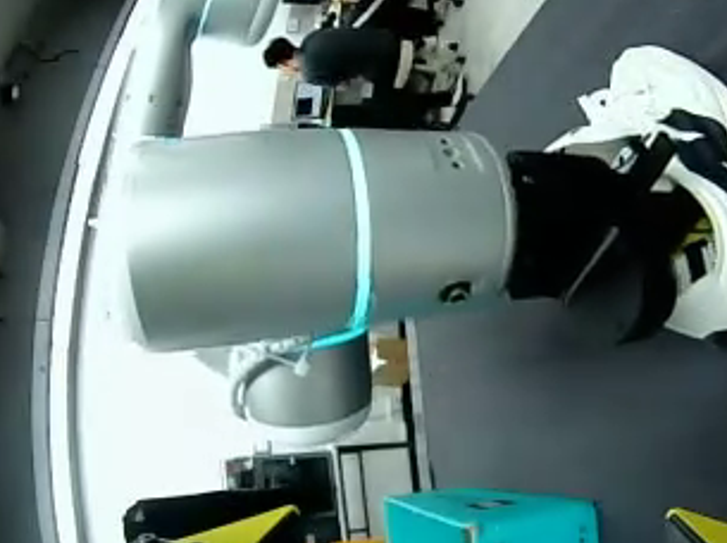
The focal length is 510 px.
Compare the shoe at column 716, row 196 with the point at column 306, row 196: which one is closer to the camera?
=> That's the point at column 306, row 196.
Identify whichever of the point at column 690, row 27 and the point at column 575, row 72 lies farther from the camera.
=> The point at column 575, row 72 is more distant.
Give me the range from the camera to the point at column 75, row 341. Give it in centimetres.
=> 309.9 cm, roughly.
